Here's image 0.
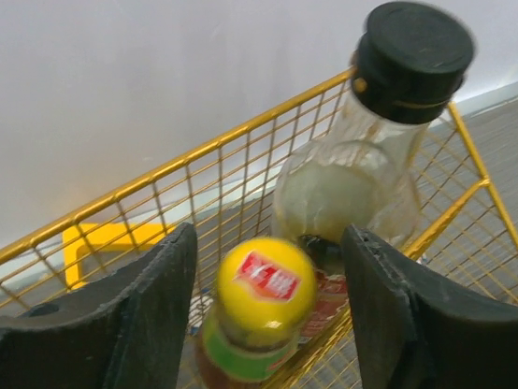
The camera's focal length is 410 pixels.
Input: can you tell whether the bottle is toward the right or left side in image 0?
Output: right
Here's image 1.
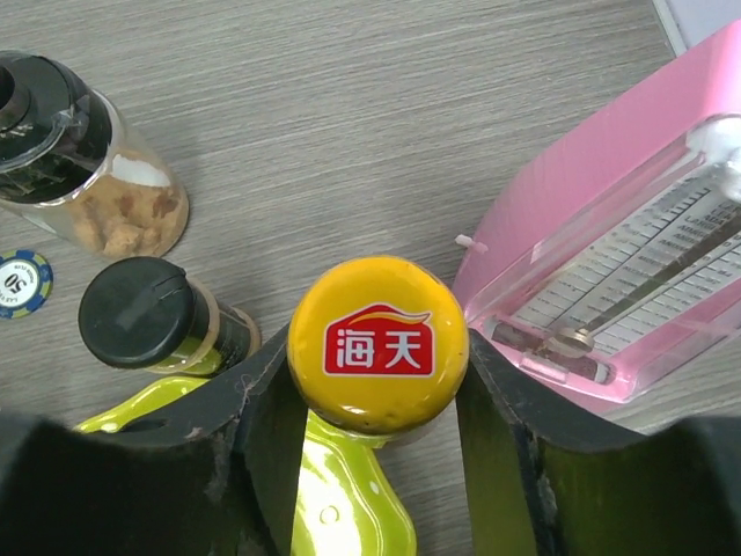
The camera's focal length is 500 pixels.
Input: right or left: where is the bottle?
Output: left
